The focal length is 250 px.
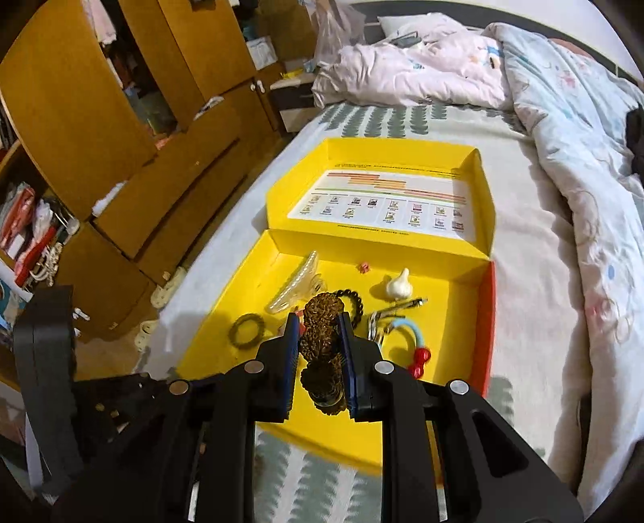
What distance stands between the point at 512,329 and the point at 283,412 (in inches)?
12.26

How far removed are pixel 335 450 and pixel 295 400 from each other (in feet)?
0.250

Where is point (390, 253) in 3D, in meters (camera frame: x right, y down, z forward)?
(0.095, -0.007, 0.317)

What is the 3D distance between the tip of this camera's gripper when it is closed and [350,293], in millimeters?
202

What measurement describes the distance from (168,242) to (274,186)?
2.655 ft

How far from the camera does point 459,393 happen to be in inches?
2.38

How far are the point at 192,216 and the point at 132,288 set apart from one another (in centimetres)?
45.8

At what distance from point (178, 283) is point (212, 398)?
1158 mm

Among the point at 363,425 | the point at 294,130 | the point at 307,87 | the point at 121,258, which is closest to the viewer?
the point at 363,425

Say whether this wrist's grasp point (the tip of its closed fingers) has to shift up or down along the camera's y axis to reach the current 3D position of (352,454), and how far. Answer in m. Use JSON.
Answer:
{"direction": "down", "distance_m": 0.167}

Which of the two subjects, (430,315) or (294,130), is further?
(294,130)

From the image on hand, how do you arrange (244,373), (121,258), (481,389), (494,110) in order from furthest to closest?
(121,258) > (494,110) > (481,389) > (244,373)

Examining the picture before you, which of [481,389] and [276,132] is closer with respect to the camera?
[481,389]

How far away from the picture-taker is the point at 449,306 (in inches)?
11.05

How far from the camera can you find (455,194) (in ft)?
1.175

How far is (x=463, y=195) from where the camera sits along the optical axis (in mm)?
353

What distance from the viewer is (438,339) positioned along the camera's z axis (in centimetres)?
25.7

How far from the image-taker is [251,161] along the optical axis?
1414mm

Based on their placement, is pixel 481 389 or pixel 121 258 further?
pixel 121 258

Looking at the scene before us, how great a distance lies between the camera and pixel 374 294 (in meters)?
0.322

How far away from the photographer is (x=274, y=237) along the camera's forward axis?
1.305ft

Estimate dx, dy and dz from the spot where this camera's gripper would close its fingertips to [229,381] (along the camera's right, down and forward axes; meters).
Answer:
(-0.030, 0.003, -0.059)

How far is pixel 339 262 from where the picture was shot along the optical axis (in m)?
0.374

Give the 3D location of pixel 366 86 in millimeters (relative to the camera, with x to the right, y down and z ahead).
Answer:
(156, -549, 644)

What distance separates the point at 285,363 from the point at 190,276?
1.455ft

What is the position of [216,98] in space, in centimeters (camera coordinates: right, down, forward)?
(-51.1, -80.8, 99.3)

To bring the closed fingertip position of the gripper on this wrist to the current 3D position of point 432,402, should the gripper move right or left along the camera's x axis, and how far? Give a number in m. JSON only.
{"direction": "right", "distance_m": 0.036}
